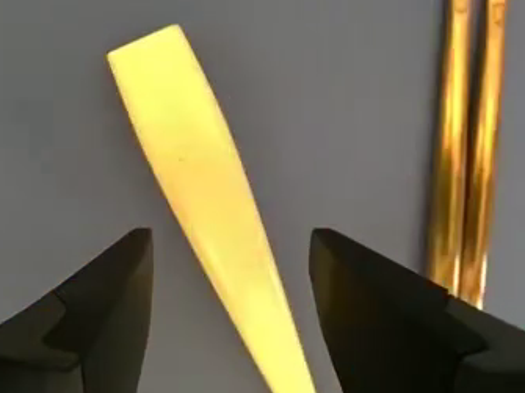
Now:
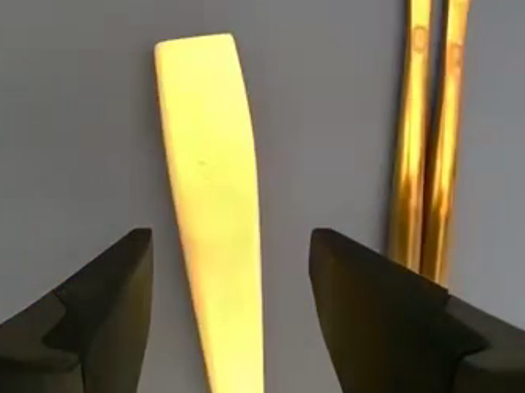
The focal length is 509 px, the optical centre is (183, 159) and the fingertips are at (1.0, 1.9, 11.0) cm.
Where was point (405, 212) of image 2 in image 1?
[447, 179]
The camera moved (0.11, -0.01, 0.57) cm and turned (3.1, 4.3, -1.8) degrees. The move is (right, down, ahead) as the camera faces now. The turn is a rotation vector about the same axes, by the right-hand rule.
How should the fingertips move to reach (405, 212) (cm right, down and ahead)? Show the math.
Match in image 1: (447, 179)
Lens distortion: small
Without the rotation = (447, 179) rotated by (-3.1, -4.3, 1.8) degrees = (400, 213)
Shift in x = 400 - 405 = -5 px, too small to triangulate
Depth ≈ 14.0 cm
Right of the camera = (x - centre x) × depth / focal length = (405 - 183) × 14.0 / 509 = 6.1 cm
Down from the camera = (y - centre y) × depth / focal length = (212 - 159) × 14.0 / 509 = 1.5 cm
From the fingertips = (right, down, depth) - fingertips = (6.1, 1.5, 14.0) - (1.0, 1.9, 11.0) = (5.1, -0.4, 3.0) cm
Between the fingers? no
